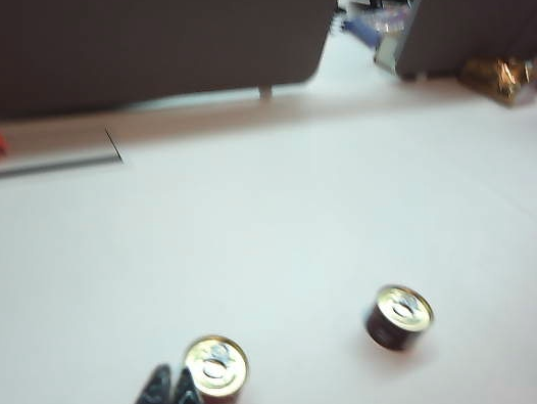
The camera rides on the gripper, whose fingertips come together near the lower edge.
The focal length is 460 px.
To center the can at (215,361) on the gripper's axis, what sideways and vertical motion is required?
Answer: right 5mm; down 220mm
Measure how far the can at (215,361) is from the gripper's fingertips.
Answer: 299mm
